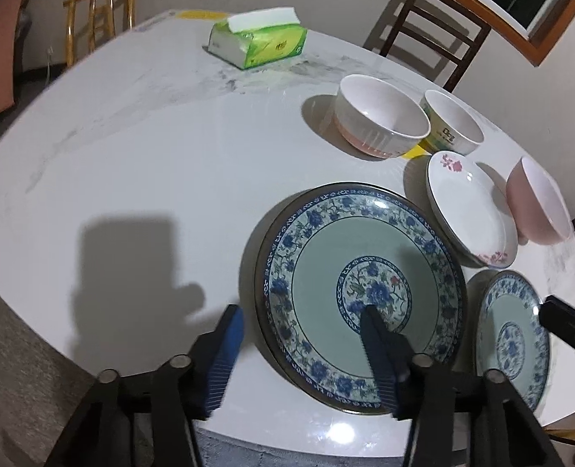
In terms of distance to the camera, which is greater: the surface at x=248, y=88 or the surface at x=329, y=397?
surface at x=248, y=88
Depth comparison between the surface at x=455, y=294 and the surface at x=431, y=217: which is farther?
surface at x=431, y=217
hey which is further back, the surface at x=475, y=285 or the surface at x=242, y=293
surface at x=475, y=285
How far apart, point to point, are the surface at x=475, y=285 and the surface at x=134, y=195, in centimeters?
36.8
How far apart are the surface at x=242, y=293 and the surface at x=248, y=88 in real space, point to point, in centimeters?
26.8
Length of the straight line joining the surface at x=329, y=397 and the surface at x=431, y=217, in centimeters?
22.3
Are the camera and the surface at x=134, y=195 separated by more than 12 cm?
yep
